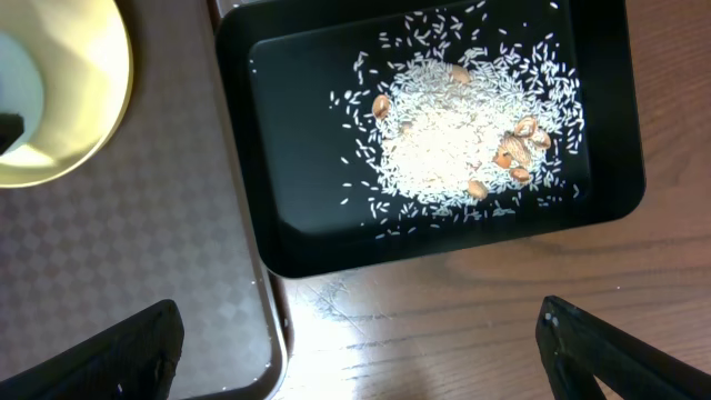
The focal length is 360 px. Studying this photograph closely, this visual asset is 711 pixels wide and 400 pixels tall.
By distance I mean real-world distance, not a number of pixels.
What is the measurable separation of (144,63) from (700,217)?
458 millimetres

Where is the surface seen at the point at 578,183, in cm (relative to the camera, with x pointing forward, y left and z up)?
(28.4, -17.9, 1.1)

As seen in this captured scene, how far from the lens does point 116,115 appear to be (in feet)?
0.89

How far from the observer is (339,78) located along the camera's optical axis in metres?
0.28

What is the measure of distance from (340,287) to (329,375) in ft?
0.25

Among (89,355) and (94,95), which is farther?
(94,95)

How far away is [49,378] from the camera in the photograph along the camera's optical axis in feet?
0.20

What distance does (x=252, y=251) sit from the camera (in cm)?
28.9

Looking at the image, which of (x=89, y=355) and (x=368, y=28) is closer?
(x=89, y=355)

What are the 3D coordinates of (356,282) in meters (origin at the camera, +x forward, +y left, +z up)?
(0.293, -0.003, -0.069)

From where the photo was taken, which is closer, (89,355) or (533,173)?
(89,355)

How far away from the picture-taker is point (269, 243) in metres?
0.26

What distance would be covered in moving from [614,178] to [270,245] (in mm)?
262

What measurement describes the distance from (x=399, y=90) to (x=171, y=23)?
0.594ft

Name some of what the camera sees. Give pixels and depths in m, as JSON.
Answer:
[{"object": "black tray", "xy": [239, 146], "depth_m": 0.256}]

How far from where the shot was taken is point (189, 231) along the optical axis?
0.29 meters

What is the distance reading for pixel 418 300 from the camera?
295mm

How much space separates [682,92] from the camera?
280mm
